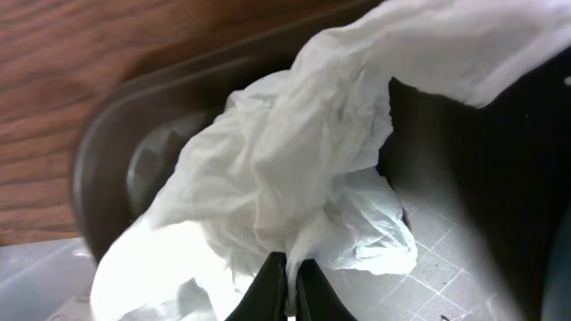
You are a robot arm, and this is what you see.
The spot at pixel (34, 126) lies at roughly 12.5 cm from the camera.
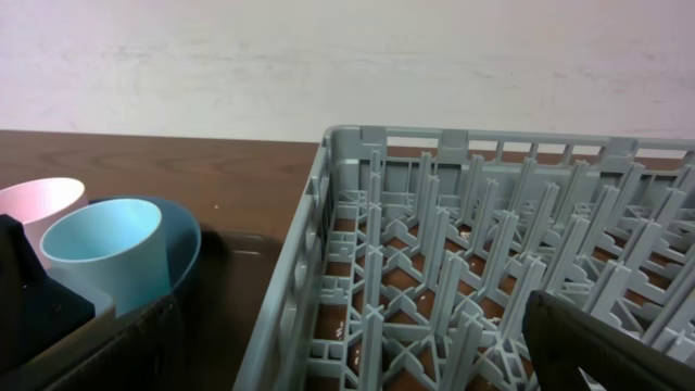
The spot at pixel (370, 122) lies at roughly 58.9 cm from the camera.
